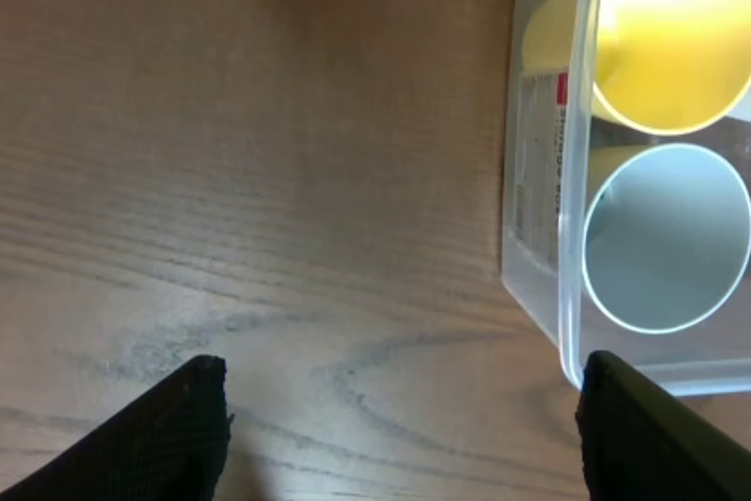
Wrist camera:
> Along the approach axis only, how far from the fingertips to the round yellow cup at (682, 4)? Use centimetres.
19.5
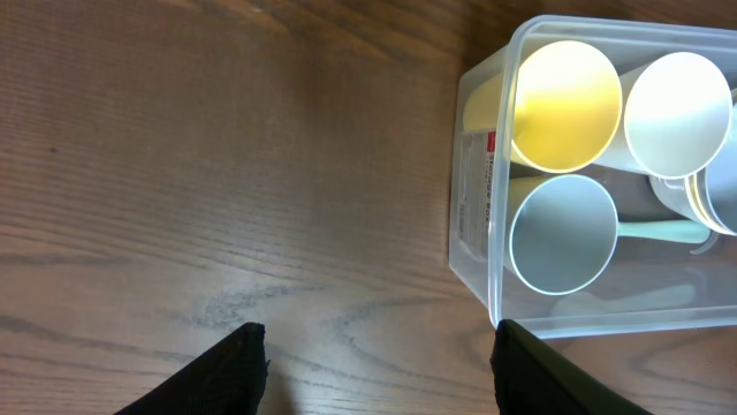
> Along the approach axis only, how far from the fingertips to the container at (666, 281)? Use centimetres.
22.0
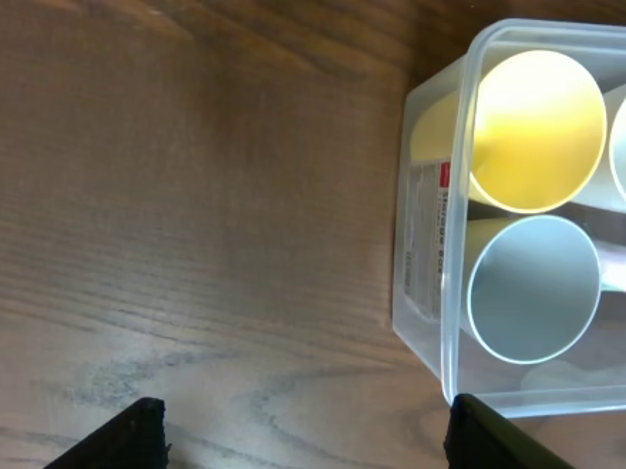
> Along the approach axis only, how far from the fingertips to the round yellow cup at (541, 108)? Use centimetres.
18.8
